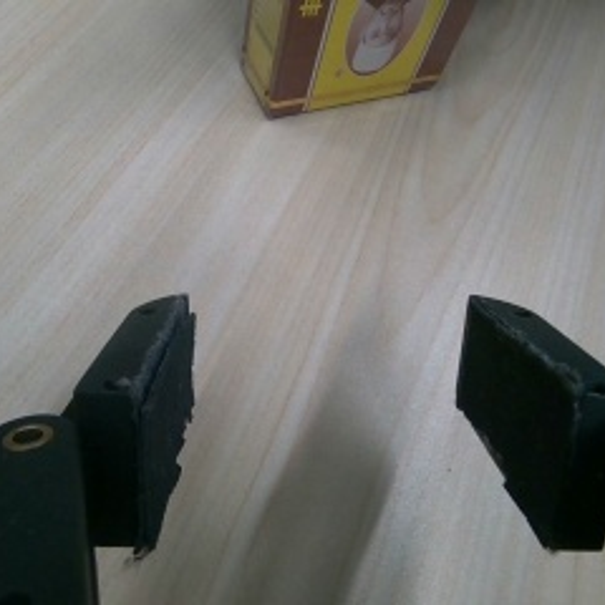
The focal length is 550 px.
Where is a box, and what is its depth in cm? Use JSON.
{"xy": [334, 51], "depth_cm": 14.7}
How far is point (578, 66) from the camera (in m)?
0.200
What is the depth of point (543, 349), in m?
0.074
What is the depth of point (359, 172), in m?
0.159
